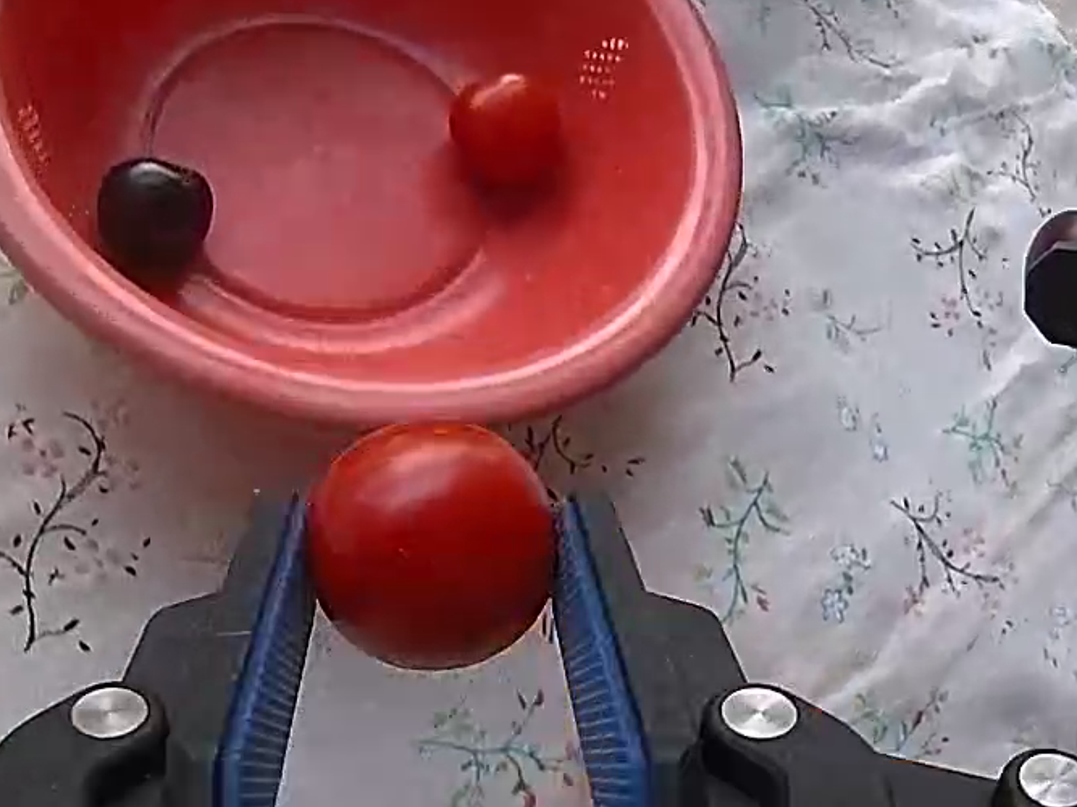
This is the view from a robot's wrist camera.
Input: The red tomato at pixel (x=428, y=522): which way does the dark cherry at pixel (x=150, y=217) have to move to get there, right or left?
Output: right
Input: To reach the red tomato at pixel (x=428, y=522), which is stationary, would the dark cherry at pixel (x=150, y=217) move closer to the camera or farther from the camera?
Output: closer
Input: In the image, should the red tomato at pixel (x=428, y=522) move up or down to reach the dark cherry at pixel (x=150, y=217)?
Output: up
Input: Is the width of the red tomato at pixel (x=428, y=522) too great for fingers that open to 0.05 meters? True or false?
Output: false
